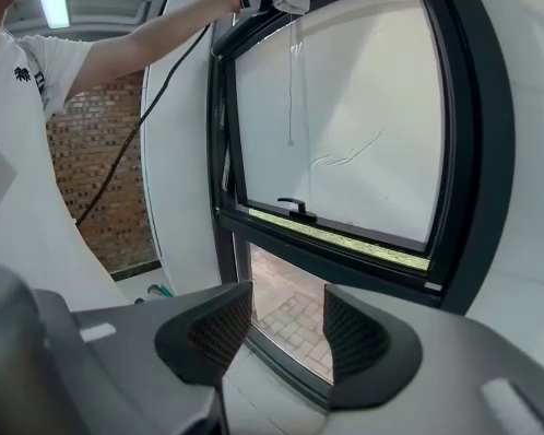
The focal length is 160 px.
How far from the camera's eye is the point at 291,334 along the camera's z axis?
108.5 cm

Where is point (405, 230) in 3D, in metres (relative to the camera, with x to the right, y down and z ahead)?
(0.330, 0.037, 0.334)

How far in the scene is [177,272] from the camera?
731 millimetres

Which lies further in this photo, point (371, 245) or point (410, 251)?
point (371, 245)

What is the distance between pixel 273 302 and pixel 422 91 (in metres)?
1.600

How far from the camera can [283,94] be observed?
1.526ft

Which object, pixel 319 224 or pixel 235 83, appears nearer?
pixel 319 224

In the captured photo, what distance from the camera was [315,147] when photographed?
45.3 cm

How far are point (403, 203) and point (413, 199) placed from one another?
2.6cm

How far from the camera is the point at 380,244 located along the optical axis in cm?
35.5

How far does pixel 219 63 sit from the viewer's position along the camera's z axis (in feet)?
1.743

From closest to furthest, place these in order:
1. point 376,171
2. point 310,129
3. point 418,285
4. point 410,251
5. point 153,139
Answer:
point 418,285
point 410,251
point 376,171
point 310,129
point 153,139

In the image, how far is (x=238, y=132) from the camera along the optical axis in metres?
0.685

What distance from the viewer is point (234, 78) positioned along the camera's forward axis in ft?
1.931

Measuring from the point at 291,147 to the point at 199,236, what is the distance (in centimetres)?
58.3

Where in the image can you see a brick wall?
[96,172]

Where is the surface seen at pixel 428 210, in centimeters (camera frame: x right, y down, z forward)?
(35.4, -1.0, 27.9)

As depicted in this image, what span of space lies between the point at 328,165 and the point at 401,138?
0.684ft
